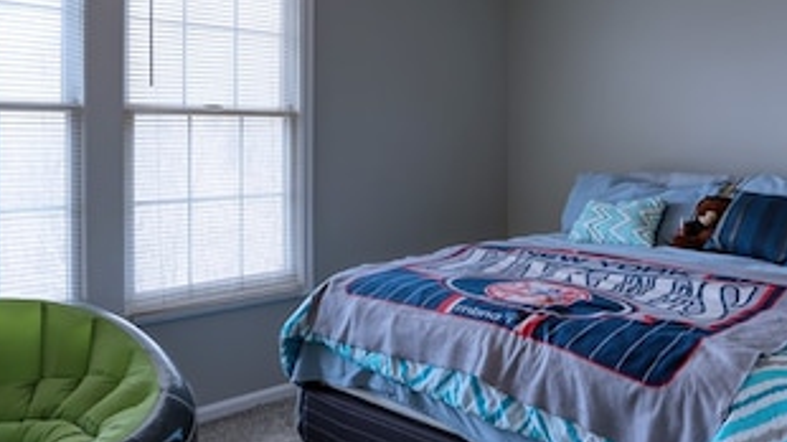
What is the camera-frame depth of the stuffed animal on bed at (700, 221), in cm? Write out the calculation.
Opposite edges: (717, 193), (686, 249)
Real size across the view ≈ 29.0 cm
Size in pixels = √((717 - 686)² + (249 - 193)²) = 64 px
Focal length ≈ 720 px
Distance from the camera = focal length · real size / size in pixels = 720 · 29.0 / 64 = 326.2 cm
